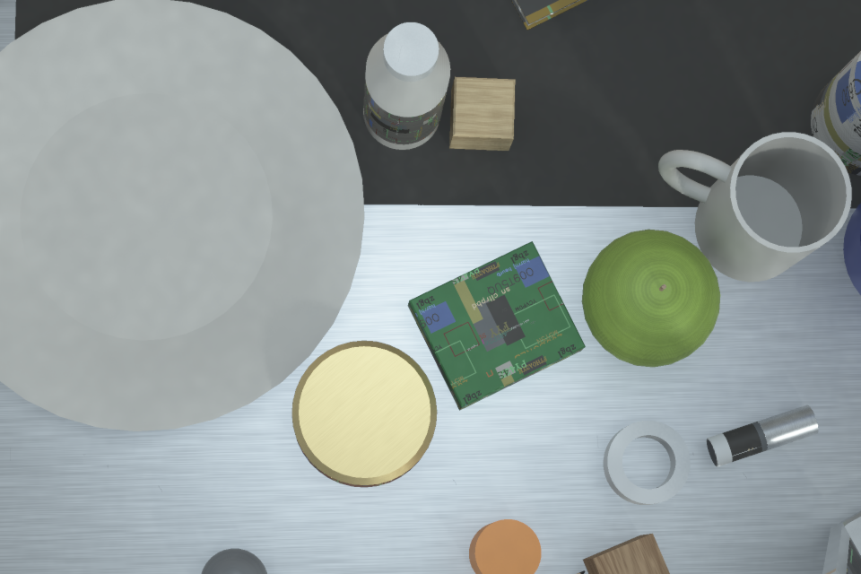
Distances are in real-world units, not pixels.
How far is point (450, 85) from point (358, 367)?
0.19m

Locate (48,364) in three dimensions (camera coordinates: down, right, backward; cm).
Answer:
(4.6, -22.6, -118.2)

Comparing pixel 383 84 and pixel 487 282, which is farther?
pixel 487 282

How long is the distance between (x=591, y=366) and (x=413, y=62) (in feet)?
0.78

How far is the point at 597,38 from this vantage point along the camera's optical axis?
124.1cm

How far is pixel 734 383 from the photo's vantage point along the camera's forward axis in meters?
1.21

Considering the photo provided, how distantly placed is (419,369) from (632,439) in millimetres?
134

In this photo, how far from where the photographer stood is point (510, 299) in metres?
1.19

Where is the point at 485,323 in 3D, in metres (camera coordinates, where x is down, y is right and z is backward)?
(0.022, 0.033, -1.186)

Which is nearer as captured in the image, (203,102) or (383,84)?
(383,84)

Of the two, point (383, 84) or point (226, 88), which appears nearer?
point (383, 84)

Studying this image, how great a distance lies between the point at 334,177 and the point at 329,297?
0.07 m

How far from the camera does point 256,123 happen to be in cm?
121.5

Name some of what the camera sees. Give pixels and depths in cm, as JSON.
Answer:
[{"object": "cylinder", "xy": [505, 549], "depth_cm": 114.0}, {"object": "box", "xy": [496, 326], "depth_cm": 118.6}]

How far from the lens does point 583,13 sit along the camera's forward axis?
1243mm

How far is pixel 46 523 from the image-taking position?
3.878 ft

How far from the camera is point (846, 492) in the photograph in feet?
3.96

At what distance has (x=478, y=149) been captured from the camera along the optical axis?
1225 mm
